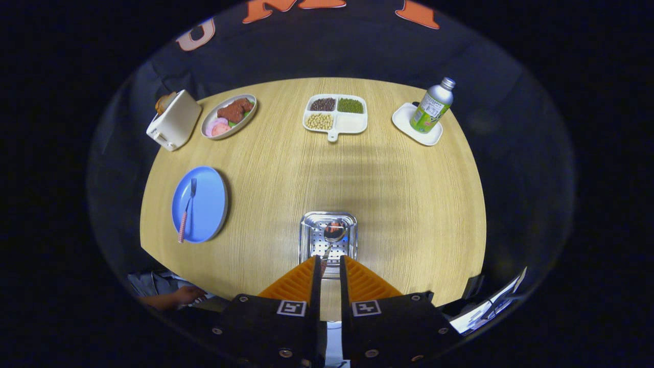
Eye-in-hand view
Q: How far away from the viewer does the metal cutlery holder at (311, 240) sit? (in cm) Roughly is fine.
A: 30 cm
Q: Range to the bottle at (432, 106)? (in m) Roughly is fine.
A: 0.27 m
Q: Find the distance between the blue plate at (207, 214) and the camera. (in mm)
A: 321 mm
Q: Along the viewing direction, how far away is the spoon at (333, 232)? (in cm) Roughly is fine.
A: 30 cm
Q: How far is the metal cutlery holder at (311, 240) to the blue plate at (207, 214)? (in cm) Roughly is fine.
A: 27 cm
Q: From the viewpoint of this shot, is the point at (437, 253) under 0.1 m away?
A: No
